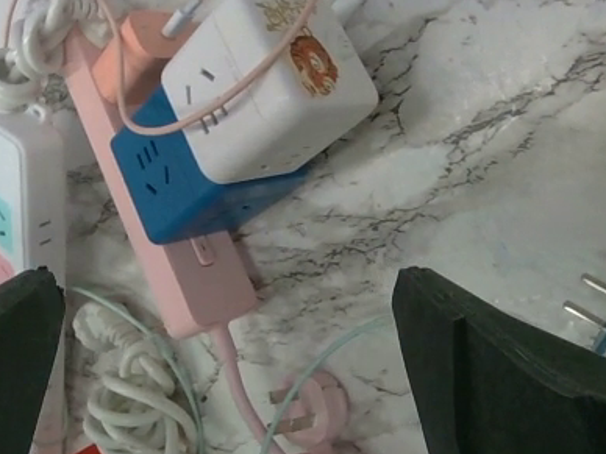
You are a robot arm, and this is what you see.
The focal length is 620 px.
Input: What forward distance along the approach axis separates the fingertips from the white plug at 316,94 (millimetres)?
Output: about 87 mm
Input: Quick sanity check: is the white power strip at 7,156 closer than 380 mm to the end effector tips? Reply YES or NO.
Output: YES
Input: Which side would I find the white plug at 316,94 on relative to my fingers, left or right?
Output: right
